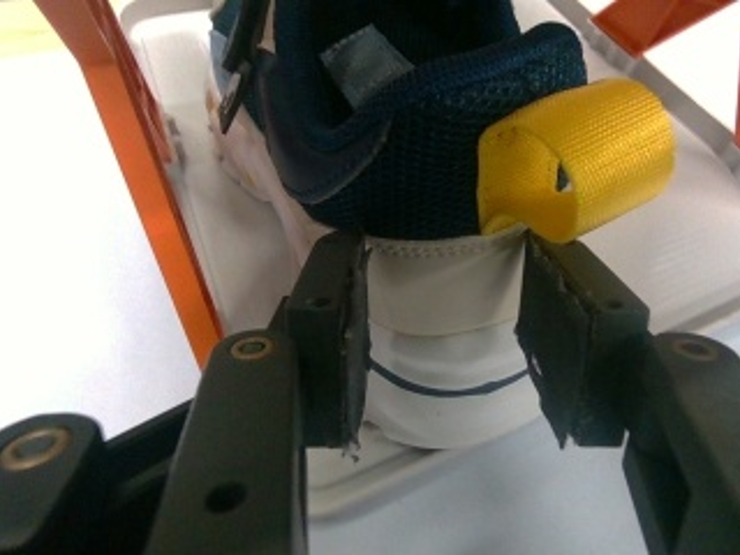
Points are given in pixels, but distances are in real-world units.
Euclidean point (x=56, y=324)–point (x=234, y=163): 0.082 m
estimated 3D distance, point (x=193, y=91) to point (x=459, y=206): 0.180 m
far object point (x=708, y=186) vs point (x=373, y=197): point (x=708, y=186)
farthest of point (x=193, y=91) and point (x=459, y=206): point (x=193, y=91)
lens-to-point (x=403, y=373) distance: 0.117 m
